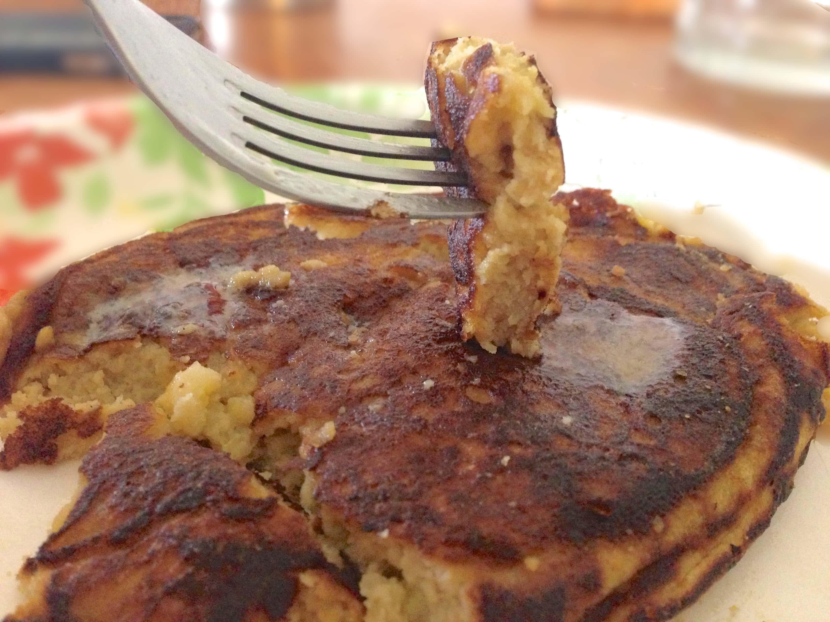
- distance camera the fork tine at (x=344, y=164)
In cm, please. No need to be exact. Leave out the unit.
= 19
